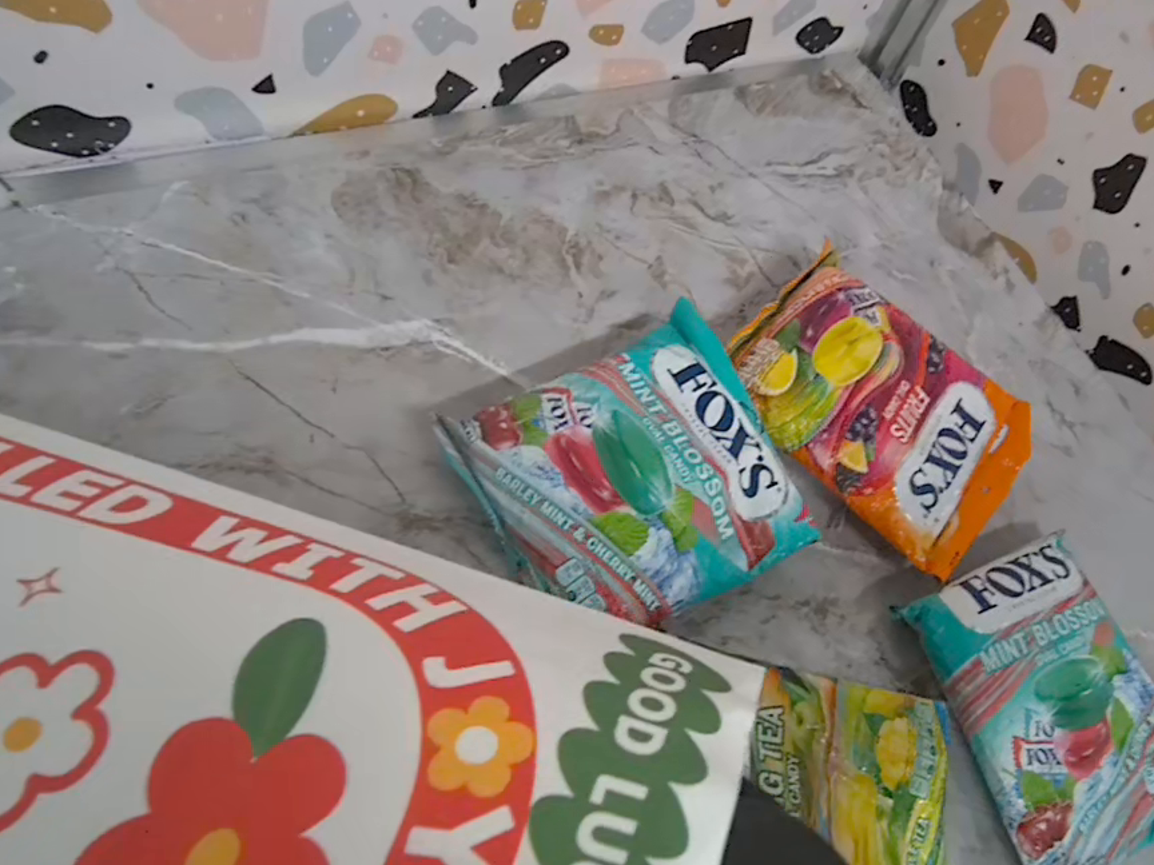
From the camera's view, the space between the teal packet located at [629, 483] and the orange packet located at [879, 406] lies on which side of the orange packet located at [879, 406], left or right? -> left
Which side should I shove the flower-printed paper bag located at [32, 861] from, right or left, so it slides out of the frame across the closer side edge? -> right
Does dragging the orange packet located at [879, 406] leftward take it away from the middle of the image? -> no
